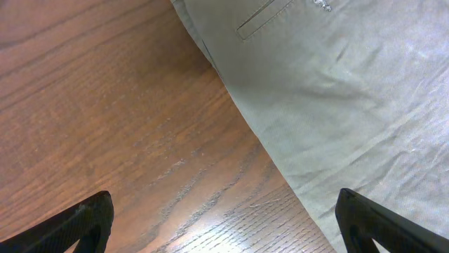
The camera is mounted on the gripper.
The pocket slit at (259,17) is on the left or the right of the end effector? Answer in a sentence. Compared with the jaws, the pocket slit at (259,17) is off to the right.
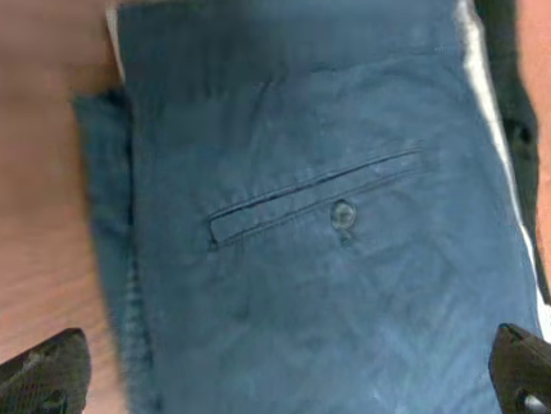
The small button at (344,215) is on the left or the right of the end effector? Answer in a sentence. Compared with the jaws, the small button at (344,215) is off to the right.
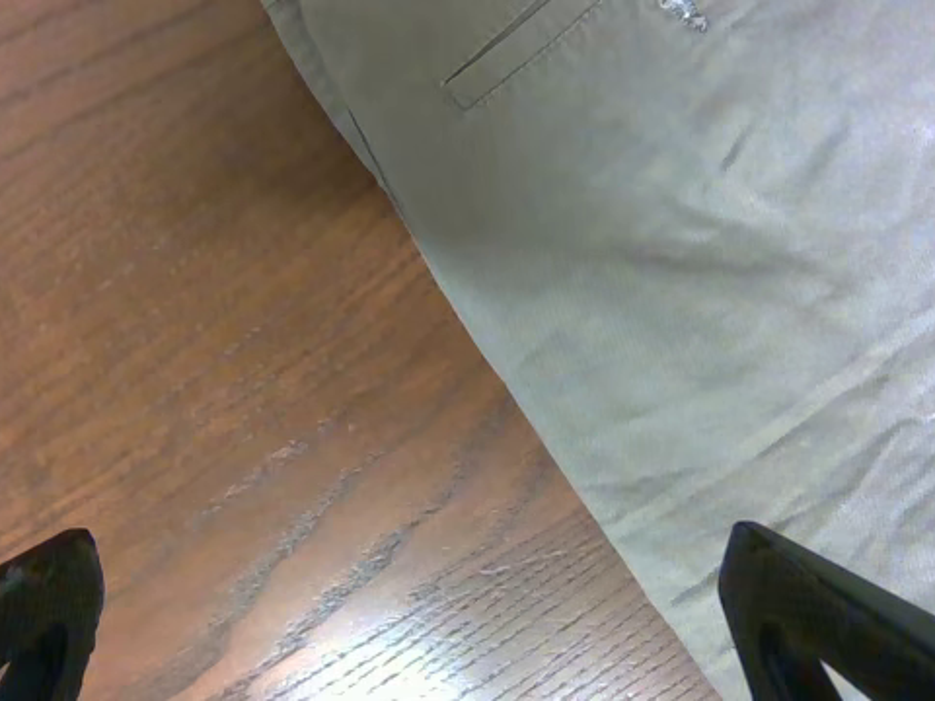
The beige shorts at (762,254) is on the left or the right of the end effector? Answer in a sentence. Compared with the jaws, the beige shorts at (762,254) is off to the right.
